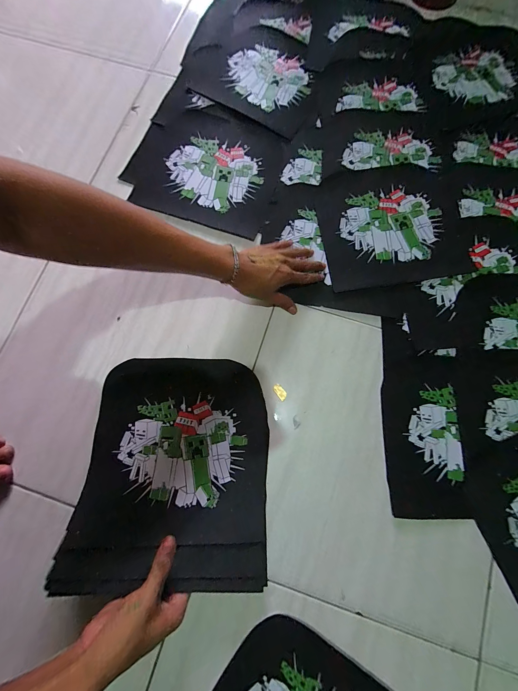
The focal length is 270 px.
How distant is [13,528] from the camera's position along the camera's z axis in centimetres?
38.2

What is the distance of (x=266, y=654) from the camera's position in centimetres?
35.1

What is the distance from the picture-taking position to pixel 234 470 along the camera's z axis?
1.288 ft

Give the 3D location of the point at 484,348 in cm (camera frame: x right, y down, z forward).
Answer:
(36.2, 0.5, 43.4)

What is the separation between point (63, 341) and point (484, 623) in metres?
0.722

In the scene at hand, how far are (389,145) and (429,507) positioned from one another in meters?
0.627

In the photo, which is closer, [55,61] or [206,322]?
[206,322]

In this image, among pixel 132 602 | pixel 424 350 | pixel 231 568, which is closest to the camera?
pixel 132 602

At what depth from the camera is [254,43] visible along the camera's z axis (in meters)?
0.571

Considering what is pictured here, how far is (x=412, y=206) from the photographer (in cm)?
49.1

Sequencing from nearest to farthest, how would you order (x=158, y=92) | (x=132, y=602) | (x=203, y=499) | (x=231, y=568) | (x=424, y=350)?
(x=132, y=602)
(x=231, y=568)
(x=203, y=499)
(x=424, y=350)
(x=158, y=92)

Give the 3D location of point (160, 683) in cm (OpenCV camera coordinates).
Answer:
(-12.7, 43.7, 35.1)

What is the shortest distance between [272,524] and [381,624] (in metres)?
0.186

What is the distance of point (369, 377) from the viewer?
422mm

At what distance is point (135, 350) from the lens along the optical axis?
434mm

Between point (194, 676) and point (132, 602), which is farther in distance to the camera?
point (194, 676)

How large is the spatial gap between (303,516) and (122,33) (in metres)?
1.030

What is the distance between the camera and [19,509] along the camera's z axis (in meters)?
0.386

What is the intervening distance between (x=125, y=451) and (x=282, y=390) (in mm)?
248

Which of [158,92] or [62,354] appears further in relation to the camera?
[158,92]

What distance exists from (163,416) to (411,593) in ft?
1.395

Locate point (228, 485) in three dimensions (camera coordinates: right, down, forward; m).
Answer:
(-0.044, 0.200, 0.387)

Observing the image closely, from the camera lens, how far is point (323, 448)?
40.8cm
